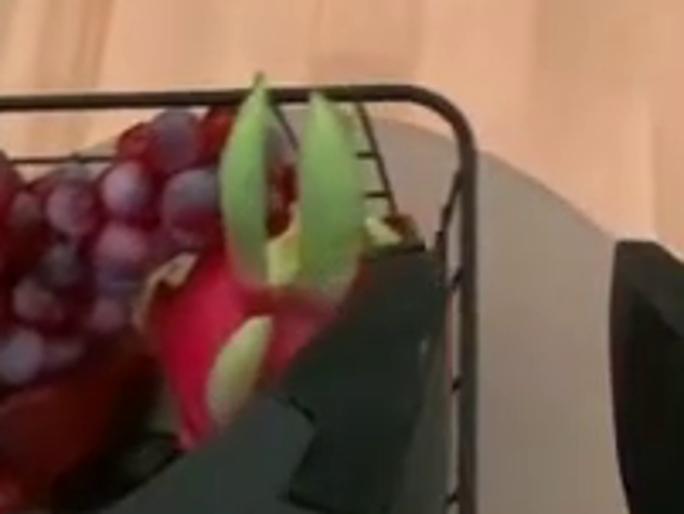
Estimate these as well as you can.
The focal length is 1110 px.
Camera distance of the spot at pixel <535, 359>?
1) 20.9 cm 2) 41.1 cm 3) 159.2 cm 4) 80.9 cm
2
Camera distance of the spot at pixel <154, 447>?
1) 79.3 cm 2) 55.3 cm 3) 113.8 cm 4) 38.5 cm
4
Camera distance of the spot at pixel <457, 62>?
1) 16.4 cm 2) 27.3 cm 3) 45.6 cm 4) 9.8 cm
3
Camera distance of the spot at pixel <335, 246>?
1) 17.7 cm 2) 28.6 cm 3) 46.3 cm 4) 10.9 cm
2
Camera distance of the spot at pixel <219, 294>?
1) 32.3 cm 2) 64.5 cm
1
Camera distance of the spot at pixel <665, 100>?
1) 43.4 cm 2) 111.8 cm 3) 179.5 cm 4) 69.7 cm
1
